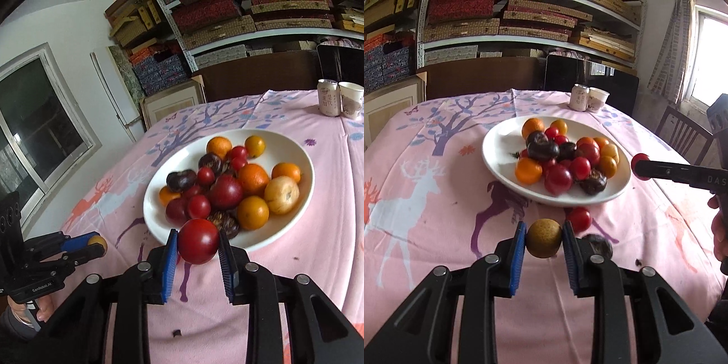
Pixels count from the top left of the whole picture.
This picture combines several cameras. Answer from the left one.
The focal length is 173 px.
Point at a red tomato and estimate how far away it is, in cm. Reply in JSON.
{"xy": [199, 241], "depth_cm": 10.9}
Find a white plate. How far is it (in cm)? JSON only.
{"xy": [272, 228], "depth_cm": 16.7}
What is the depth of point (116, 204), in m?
0.358
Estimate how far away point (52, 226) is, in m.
0.873
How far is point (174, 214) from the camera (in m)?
0.217
